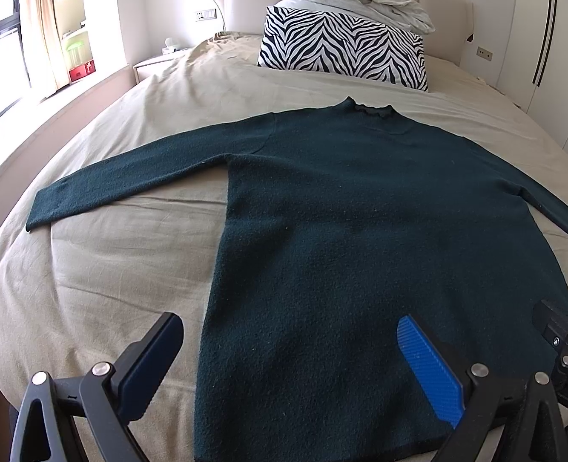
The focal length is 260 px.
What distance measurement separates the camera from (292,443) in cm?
14.1

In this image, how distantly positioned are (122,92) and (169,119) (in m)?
1.547

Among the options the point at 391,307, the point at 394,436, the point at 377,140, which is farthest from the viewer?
the point at 377,140

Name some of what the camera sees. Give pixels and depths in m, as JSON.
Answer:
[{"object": "bed", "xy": [97, 262], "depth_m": 0.245}, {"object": "zebra-print pillow", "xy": [340, 49], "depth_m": 0.727}, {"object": "dark green long-sleeved sweater", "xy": [374, 241], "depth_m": 0.270}]

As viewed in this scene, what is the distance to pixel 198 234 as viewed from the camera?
279 mm

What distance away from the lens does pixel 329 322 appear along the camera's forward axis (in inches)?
8.24

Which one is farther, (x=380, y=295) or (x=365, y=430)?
(x=380, y=295)

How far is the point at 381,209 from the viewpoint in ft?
0.990

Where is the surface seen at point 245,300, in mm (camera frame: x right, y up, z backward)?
(-35, -61, -223)

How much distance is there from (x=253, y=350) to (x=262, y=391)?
3.5cm

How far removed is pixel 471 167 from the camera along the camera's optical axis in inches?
15.17

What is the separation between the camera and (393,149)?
39.8cm

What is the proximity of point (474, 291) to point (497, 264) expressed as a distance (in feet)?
0.226

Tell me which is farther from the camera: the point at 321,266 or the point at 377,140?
the point at 377,140

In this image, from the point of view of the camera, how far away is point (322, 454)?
135mm

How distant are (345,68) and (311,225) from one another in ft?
2.436

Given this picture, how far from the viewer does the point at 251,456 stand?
0.133 metres

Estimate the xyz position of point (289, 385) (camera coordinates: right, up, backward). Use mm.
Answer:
(4, -117, -173)
